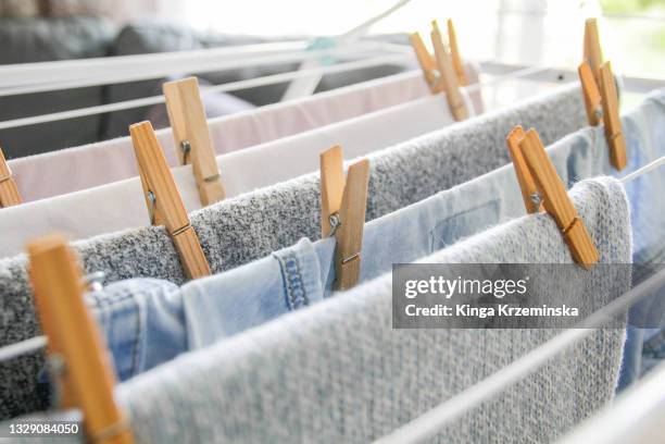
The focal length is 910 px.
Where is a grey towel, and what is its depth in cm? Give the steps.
Pixel: (400, 366)
Edges: (135, 422), (626, 287)
Apparent size = √((626 - 135)² + (422 - 287)²) = 509 px
True size ≈ 19.1 cm
Depth = focal length × true size / apparent size = 910 × 19.1 / 509 = 34.1 cm
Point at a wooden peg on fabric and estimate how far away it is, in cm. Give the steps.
Pixel: (166, 199)
Edges: (135, 124), (199, 276)
Apparent size = √((199 - 135)² + (276 - 124)²) = 165 px
True size ≈ 7.3 cm
Depth = focal length × true size / apparent size = 910 × 7.3 / 165 = 40.3 cm
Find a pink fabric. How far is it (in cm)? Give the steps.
Pixel: (223, 135)
Edges: (17, 181), (477, 76)
Apparent size = √((477 - 17)² + (181 - 76)²) = 472 px
True size ≈ 30.3 cm
Depth = focal length × true size / apparent size = 910 × 30.3 / 472 = 58.4 cm
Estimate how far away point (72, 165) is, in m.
0.518
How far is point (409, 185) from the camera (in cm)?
49.7
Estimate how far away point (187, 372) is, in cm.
30.7
